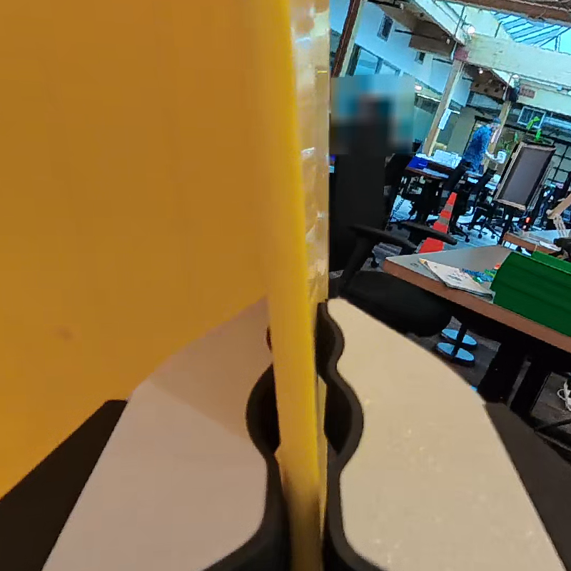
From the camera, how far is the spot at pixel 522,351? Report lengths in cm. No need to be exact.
136 cm.
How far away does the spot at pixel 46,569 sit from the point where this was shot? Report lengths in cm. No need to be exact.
7 cm.
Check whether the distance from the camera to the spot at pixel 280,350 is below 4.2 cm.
No.
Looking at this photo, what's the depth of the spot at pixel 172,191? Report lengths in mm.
169 mm.
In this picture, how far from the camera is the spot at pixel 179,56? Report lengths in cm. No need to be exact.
16 cm.
